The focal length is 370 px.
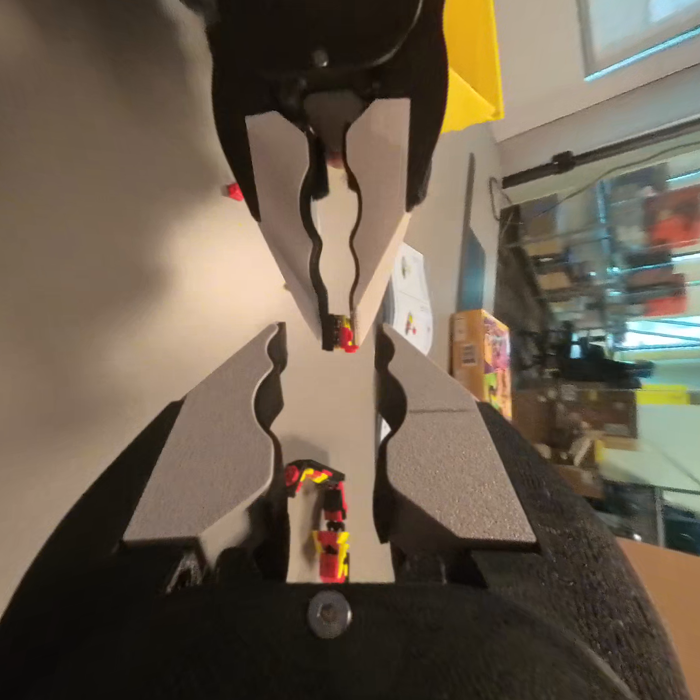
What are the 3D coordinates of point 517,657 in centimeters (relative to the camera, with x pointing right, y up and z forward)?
(2.1, -3.9, 4.6)

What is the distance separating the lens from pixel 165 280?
0.211 metres

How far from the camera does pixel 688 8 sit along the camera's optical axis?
243.3cm

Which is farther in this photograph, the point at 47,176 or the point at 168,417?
the point at 47,176

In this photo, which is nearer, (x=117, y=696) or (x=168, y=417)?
(x=117, y=696)

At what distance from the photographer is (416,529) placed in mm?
69

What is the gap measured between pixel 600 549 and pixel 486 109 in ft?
1.496

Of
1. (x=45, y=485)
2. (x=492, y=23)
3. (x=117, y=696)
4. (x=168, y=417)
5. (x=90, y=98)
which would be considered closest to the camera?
(x=117, y=696)

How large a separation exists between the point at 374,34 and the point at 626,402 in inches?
168.84

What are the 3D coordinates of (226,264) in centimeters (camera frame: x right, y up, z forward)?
(-8.5, 5.7, 24.6)

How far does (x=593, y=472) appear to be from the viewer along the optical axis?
3.436 meters

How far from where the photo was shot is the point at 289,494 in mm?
254

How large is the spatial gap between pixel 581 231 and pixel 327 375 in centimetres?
436.6

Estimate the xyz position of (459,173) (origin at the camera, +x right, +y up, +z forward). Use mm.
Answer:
(174, 284, 612)

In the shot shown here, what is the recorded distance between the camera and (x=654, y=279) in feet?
13.535

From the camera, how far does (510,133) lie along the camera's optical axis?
3.257 m

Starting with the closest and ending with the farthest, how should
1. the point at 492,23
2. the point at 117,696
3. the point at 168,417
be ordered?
1. the point at 117,696
2. the point at 168,417
3. the point at 492,23

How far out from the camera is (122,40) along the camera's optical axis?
20.0 cm

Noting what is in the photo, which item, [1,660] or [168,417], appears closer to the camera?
[1,660]

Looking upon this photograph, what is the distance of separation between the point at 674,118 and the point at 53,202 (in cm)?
366.0

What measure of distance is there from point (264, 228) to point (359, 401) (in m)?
0.230

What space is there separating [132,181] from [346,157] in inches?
5.14

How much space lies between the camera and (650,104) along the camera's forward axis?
107.34 inches
